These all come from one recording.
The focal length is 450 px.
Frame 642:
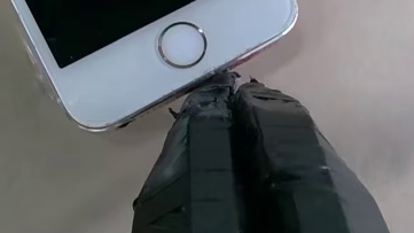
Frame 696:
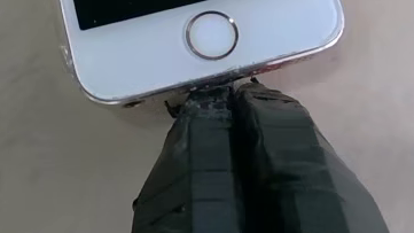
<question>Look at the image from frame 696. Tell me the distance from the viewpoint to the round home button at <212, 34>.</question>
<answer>It's about 9.5 centimetres away.</answer>
